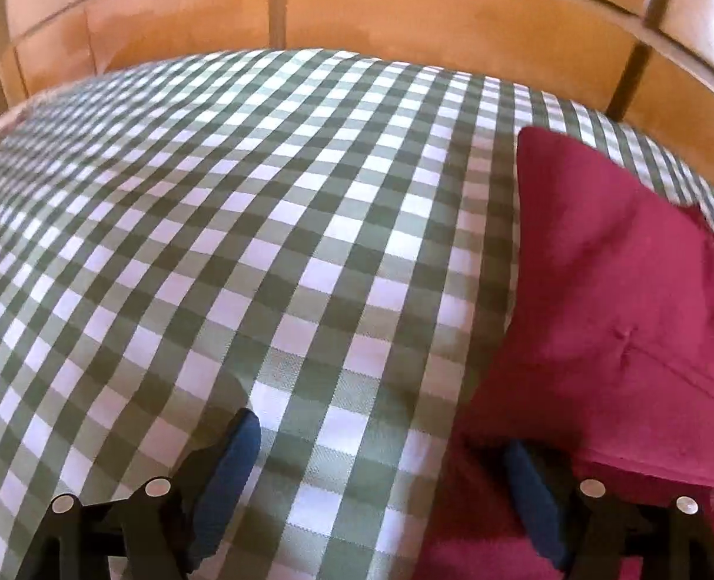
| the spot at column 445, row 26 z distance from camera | 29.5 cm. |
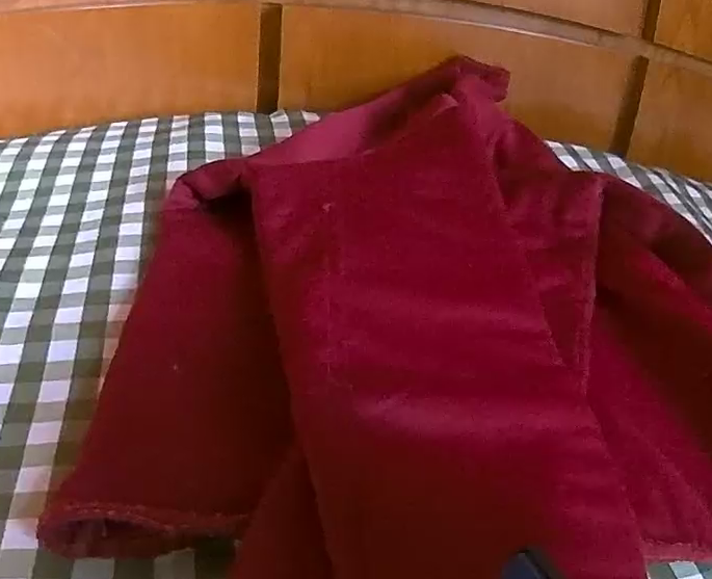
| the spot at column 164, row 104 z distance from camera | 56.8 cm. |
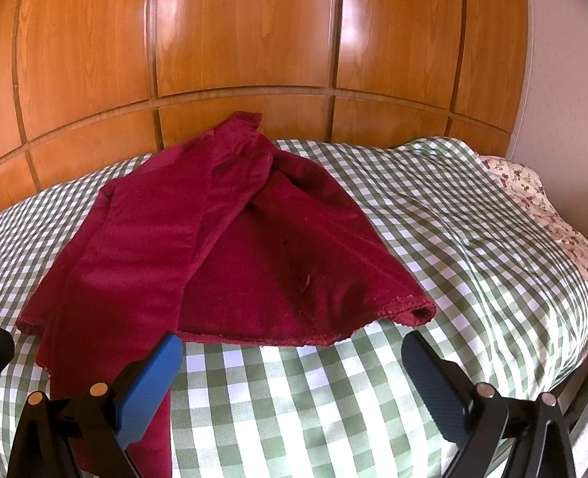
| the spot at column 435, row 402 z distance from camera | 6.9 cm. |
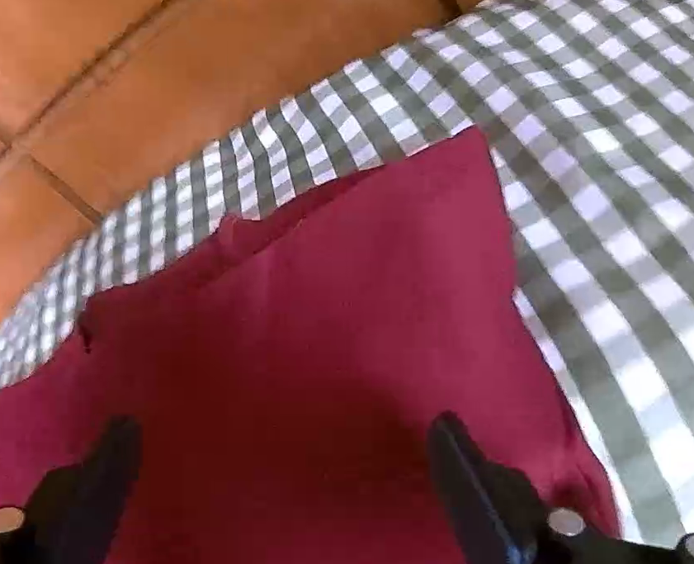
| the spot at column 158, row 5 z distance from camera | 34.6 cm. |
